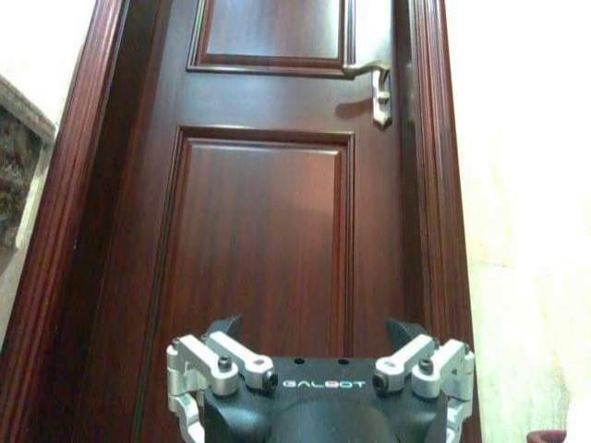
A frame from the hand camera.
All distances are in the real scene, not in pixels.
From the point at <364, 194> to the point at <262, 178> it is 246 millimeters.
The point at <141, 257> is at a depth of 687 millimeters.
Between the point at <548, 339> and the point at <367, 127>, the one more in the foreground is the point at <548, 339>.
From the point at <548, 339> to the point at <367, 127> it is 486 millimeters.
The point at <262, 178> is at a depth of 732 millimeters.
